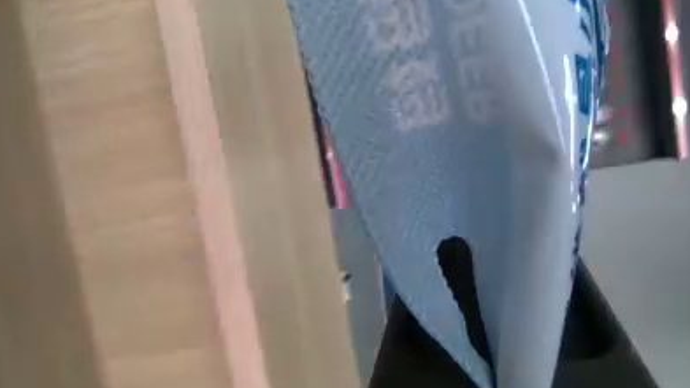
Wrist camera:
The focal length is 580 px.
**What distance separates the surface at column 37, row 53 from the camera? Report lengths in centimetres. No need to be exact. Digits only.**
59

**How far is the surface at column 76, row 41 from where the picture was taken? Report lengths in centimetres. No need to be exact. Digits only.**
58

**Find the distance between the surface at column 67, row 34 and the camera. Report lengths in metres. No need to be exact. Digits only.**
0.58

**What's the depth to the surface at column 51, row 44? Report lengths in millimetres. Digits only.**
588

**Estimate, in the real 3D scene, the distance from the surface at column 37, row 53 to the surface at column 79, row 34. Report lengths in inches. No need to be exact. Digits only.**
2

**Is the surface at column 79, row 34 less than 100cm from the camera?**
Yep.

